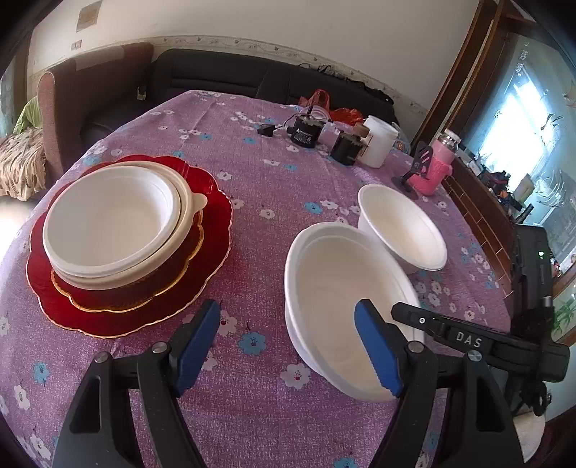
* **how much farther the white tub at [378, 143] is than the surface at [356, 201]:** 8.5 centimetres
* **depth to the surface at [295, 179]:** 33.5 centimetres
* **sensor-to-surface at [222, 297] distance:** 18.5 centimetres
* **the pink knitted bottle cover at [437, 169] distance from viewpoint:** 43.1 centimetres
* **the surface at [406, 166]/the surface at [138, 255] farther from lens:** The surface at [406, 166]
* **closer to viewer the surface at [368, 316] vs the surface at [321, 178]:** The surface at [368, 316]
